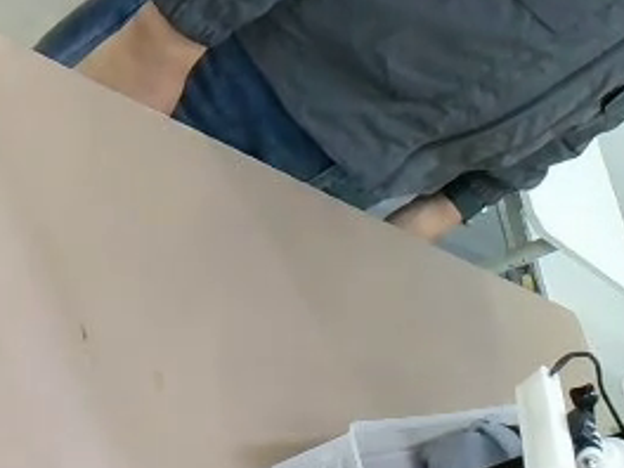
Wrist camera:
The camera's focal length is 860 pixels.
<question>I want to know how far the point at (221, 8) is from the point at (275, 69).
(A) 26.2 cm
(B) 15.4 cm</question>
<answer>B</answer>
<question>Quick one: depth of the point at (332, 299)?
(A) 193.7 cm
(B) 135.6 cm
(C) 94.9 cm
(D) 66.5 cm</question>
<answer>D</answer>
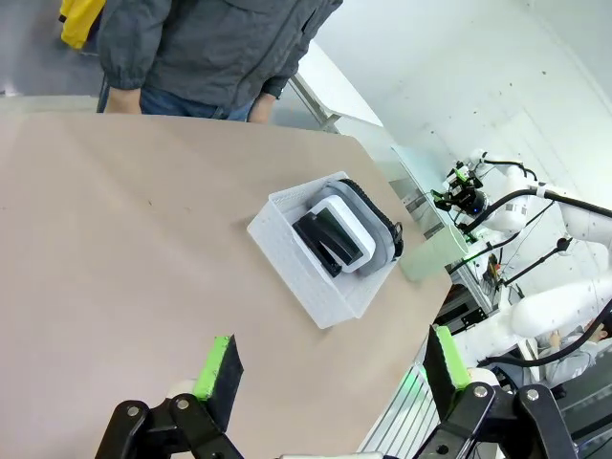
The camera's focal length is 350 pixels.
<question>I want to know how far the point at (476, 38) is from the point at (417, 158).
(A) 197.7 cm
(B) 54.3 cm
(C) 103.6 cm</question>
<answer>A</answer>
<question>Quick one: depth of the point at (417, 158)?
(A) 107.1 cm
(B) 51.5 cm
(C) 222.6 cm
(D) 462.8 cm</question>
<answer>C</answer>
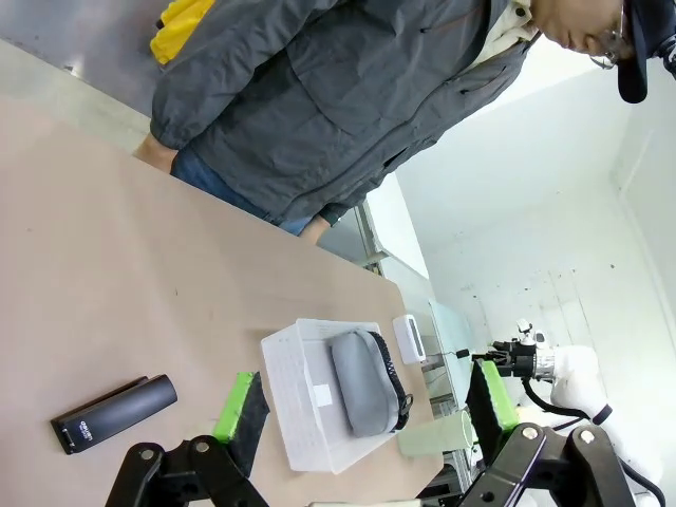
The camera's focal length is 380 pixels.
<question>I want to know how far the point at (533, 212) is from the point at (110, 408).
(A) 221.1 cm
(B) 390.8 cm
(C) 125.1 cm
(D) 70.8 cm</question>
<answer>B</answer>
<question>Quick one: depth of the point at (503, 232)?
(A) 170.7 cm
(B) 356.7 cm
(C) 745.3 cm</question>
<answer>B</answer>
